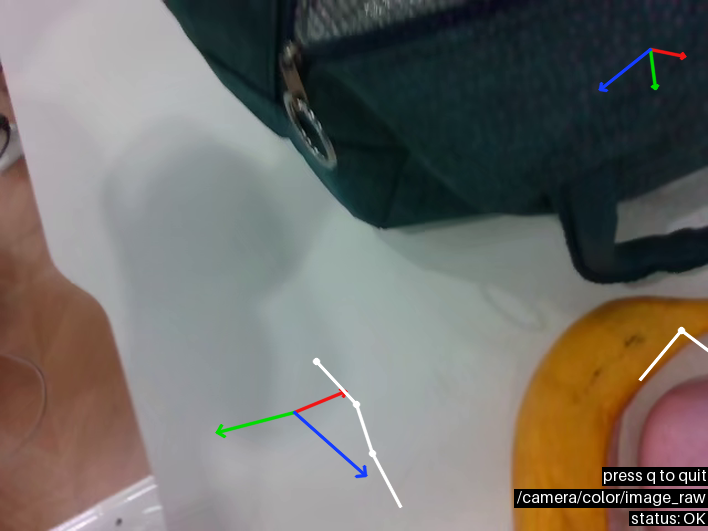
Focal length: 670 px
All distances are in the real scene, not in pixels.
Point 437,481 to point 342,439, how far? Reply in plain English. 4.8 centimeters or so.
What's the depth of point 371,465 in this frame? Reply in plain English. Approximately 30.3 centimeters.
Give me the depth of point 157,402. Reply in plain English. Point 157,402 sits about 35.6 centimeters away.
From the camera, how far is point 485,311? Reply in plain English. Maybe 30.0 centimeters.
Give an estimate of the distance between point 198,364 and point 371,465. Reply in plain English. Looks like 10.9 centimeters.
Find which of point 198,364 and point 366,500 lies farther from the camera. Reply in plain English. Point 198,364 is the farther one.
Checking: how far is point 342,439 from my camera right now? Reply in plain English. It's about 31.1 centimeters away.
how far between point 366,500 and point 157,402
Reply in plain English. Around 12.7 centimeters, point to point.
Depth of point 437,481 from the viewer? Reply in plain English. Roughly 29.0 centimeters from the viewpoint.
